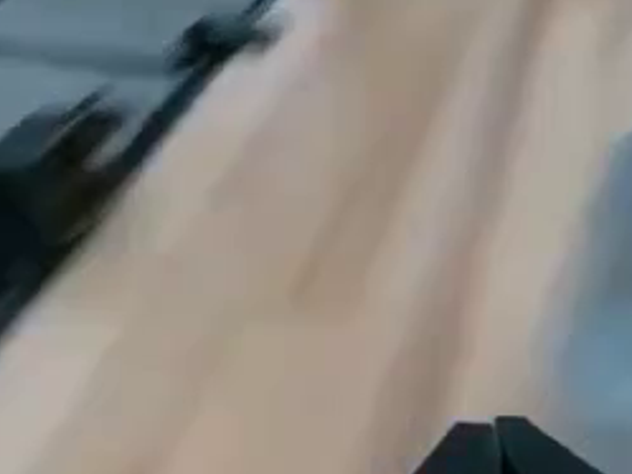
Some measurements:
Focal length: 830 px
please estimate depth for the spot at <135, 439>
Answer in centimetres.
30.1
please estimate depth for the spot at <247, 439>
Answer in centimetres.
29.5
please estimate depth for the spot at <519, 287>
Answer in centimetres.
33.8
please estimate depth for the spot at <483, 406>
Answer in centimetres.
29.4
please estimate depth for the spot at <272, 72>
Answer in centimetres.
49.3
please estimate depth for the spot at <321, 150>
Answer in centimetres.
42.8
